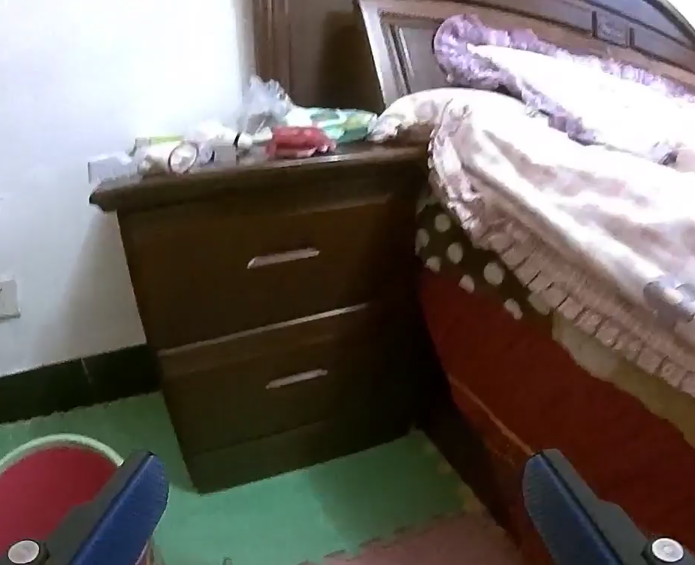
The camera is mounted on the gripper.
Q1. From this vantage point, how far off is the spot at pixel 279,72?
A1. Its depth is about 32.6 inches.

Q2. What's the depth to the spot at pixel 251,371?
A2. Approximately 25.5 inches.

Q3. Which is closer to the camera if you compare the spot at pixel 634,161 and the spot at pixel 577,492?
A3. Closer: the spot at pixel 577,492

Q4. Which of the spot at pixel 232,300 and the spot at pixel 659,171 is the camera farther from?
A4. Probably the spot at pixel 232,300.

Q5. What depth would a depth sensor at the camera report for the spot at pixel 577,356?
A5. About 17.0 inches from the camera.

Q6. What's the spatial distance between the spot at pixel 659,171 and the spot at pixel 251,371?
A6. Around 23.5 inches, point to point.

